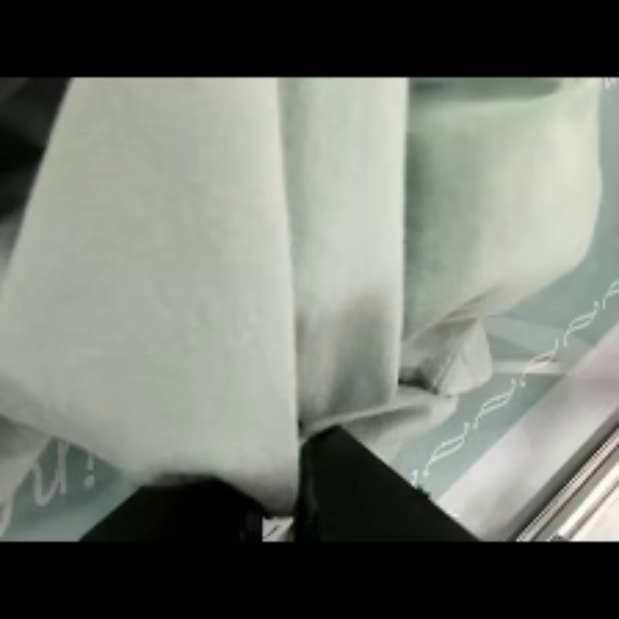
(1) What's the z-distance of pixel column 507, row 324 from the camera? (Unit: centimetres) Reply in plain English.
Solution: 31.8 centimeters, roughly.
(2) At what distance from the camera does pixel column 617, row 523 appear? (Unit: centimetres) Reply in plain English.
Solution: About 38.5 centimeters.
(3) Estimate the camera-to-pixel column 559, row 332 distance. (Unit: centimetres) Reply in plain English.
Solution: 34.0 centimeters, roughly.
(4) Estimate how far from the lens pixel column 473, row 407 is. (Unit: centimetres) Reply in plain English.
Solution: About 31.4 centimeters.
